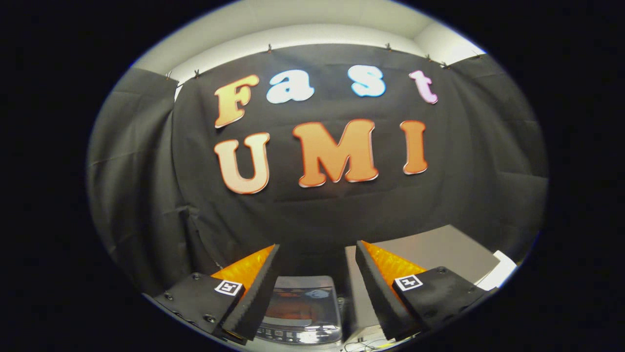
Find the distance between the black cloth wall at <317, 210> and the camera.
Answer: 29.2 in
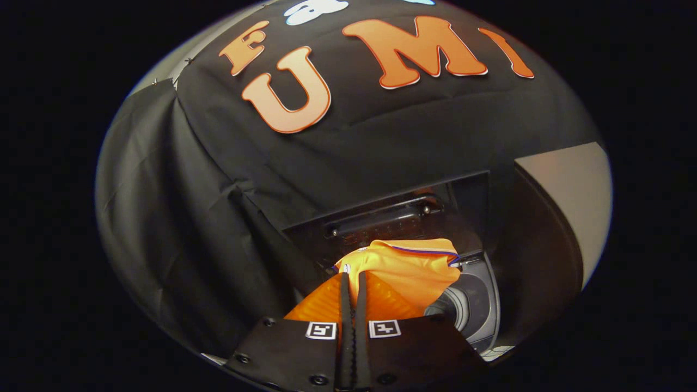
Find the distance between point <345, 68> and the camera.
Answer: 14.3 in
